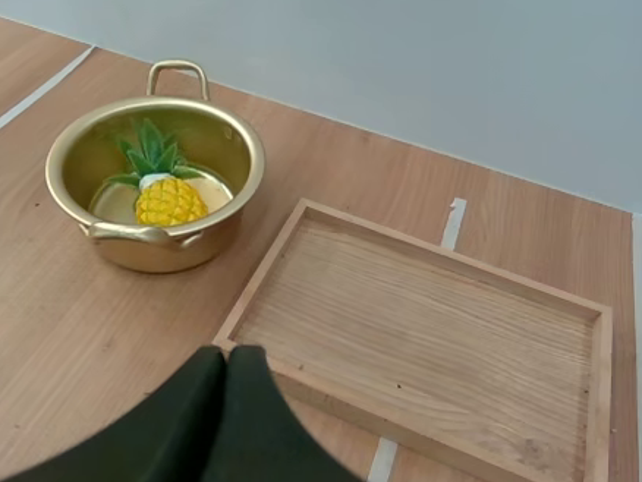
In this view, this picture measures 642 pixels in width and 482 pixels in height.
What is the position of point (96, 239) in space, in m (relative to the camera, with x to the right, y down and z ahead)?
(-0.155, -0.001, 0.383)

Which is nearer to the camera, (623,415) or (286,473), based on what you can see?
(286,473)

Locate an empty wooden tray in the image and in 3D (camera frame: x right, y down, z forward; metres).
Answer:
(430, 346), at (0.079, 0.077, 0.421)

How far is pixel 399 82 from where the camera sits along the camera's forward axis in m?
0.545

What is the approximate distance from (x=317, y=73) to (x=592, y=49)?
24.9 cm

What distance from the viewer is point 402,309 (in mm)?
440

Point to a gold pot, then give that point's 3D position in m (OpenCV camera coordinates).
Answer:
[132, 249], at (-0.137, 0.006, 0.408)

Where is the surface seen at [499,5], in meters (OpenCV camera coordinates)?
(0.145, -0.194, 0.462)

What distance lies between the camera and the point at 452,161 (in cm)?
57.6

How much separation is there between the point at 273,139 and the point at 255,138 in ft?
0.366

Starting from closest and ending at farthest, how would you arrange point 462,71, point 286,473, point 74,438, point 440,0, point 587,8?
1. point 286,473
2. point 74,438
3. point 587,8
4. point 440,0
5. point 462,71

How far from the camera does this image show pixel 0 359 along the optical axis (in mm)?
384

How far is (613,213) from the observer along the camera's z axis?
55.1 cm

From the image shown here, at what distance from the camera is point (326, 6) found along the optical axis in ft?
1.689

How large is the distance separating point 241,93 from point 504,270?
33.3 cm

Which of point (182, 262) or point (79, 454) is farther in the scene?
point (182, 262)

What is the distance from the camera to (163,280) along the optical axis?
0.443 m

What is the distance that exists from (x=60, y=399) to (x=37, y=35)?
0.475 m

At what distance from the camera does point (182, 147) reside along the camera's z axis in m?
0.506
